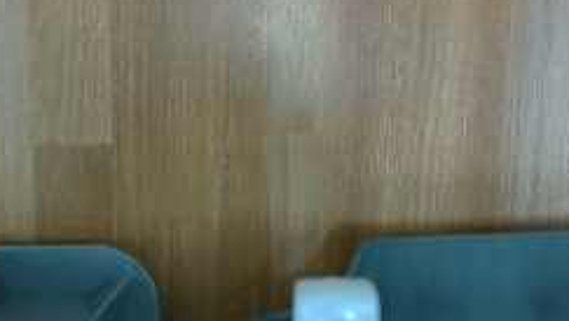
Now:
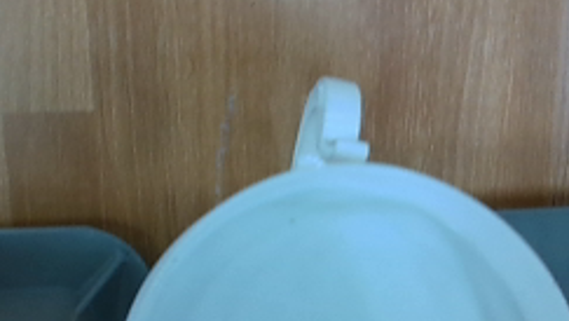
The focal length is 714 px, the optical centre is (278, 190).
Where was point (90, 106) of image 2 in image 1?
[109, 140]
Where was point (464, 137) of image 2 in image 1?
[427, 172]
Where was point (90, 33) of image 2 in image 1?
[111, 78]
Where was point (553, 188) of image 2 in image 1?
[502, 218]
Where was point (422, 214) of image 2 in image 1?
moved
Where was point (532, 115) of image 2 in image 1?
[484, 155]
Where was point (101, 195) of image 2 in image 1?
[115, 217]
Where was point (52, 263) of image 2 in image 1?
[72, 274]
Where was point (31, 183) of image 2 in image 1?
[54, 206]
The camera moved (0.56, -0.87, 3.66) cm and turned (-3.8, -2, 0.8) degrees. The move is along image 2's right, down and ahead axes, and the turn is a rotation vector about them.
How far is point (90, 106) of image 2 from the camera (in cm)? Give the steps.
Same point in image 1: (109, 140)
Lens distortion: small
Without the rotation = (109, 140) rotated by (3.8, 2, -0.8) degrees = (133, 95)
Parallax in x = 133 - 90 = 43 px
Pixels from centre = 133 - 278 = -145 px
Depth = (focal length × move right - pixels from centre × move ahead) / parallax = (714 × 0.56 - (-145) × 3.66) / 43 = (399.84 - (-530.7)) / 43 = 930.54 / 43 = 21.6 cm
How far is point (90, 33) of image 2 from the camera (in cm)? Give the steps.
Same point in image 1: (111, 78)
Lens distortion: small
Without the rotation = (111, 78) rotated by (3.8, 2, -0.8) degrees = (133, 32)
Parallax in x = 133 - 90 = 43 px
Pixels from centre = 133 - 278 = -145 px
Depth = (focal length × move right - pixels from centre × move ahead) / parallax = (714 × 0.56 - (-145) × 3.66) / 43 = (399.84 - (-530.7)) / 43 = 930.54 / 43 = 21.6 cm
